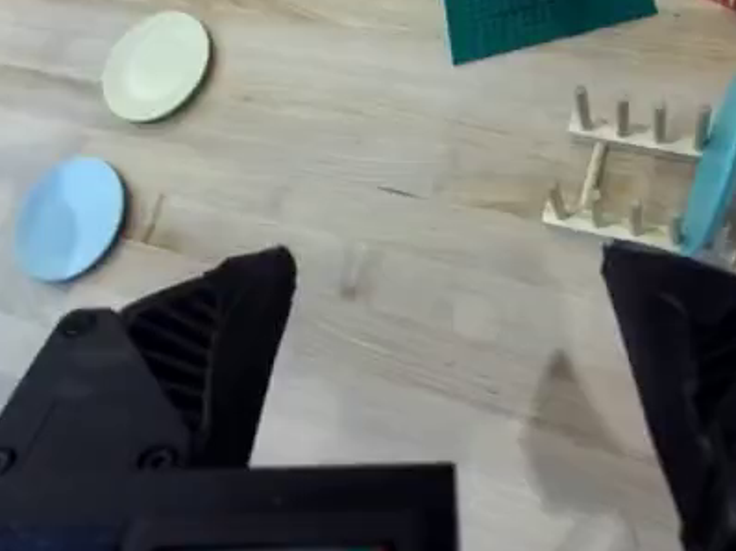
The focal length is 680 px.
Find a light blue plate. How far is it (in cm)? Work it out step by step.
Pixel: (73, 209)
Edges: (40, 278), (100, 159)
Span in pixels = √((100 - 40)² + (278 - 159)²) = 133 px
Actual span ≈ 11.6 cm
Depth = focal length × actual span / span in pixels = 680 × 11.6 / 133 = 59.3 cm
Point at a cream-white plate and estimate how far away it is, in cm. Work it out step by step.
Pixel: (154, 71)
Edges: (112, 110), (200, 23)
Span in pixels = √((200 - 112)² + (110 - 23)²) = 124 px
Actual span ≈ 11.5 cm
Depth = focal length × actual span / span in pixels = 680 × 11.5 / 124 = 63.1 cm
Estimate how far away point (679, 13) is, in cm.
50.1
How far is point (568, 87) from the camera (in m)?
0.508
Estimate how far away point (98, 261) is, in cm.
58.1
